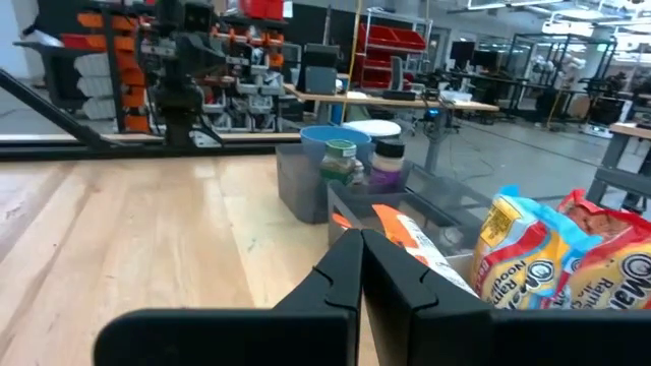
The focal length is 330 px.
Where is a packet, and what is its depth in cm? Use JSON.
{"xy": [532, 242], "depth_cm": 24.9}
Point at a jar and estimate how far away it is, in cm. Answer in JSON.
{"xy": [338, 163], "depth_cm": 46.6}
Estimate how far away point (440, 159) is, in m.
3.833
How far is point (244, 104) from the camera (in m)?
2.307
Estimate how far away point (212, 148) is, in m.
0.706
